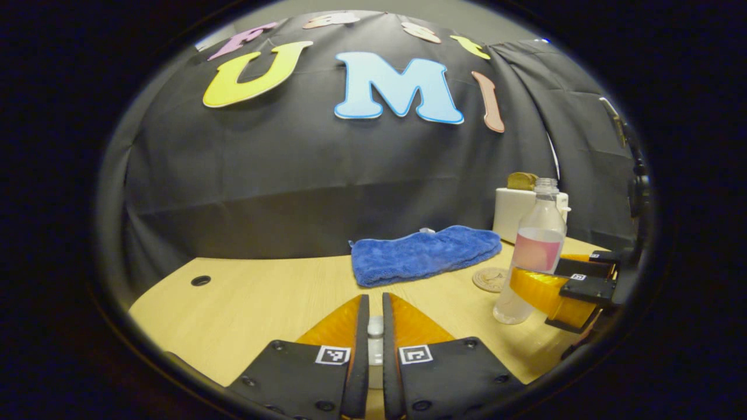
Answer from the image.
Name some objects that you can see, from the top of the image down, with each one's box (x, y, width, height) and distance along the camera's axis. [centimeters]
1. blue letter M: [334, 52, 130, 72], 39.7 cm
2. brown letter I: [472, 71, 33, 62], 49.7 cm
3. bread slice: [507, 172, 32, 19], 38.1 cm
4. white toaster: [492, 188, 79, 55], 42.8 cm
5. blue towel: [351, 225, 151, 62], 39.3 cm
6. round wooden coaster: [472, 267, 36, 26], 28.3 cm

